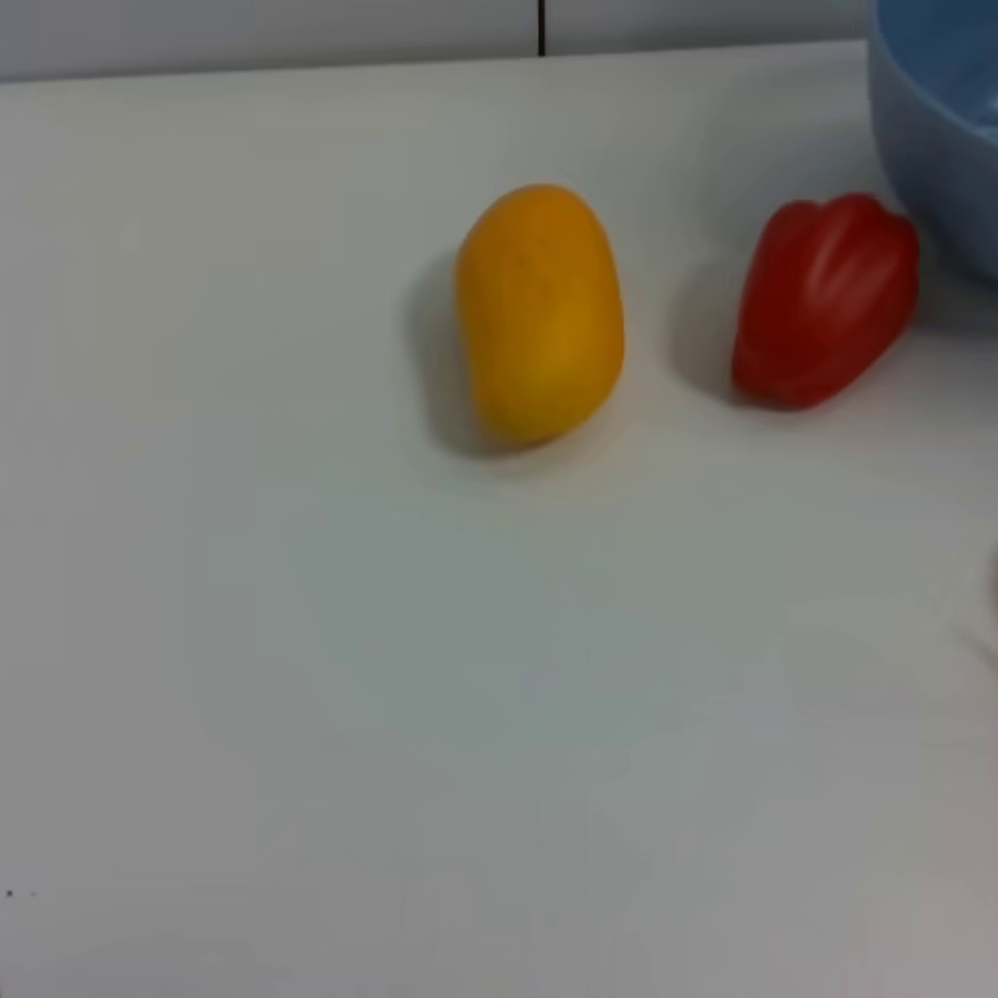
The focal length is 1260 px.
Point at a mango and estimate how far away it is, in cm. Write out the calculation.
Pixel: (541, 312)
Edge pixels: (460, 329), (621, 299)
Apparent span = sqrt((621 - 460)^2 + (329 - 299)^2) = 164 px
Actual span ≈ 5.5 cm
Distance from the camera = focal length * actual span / apparent span = 1260 * 5.5 / 164 = 42.3 cm
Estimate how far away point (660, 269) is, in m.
0.49
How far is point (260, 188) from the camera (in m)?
0.52
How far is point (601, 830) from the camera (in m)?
0.34
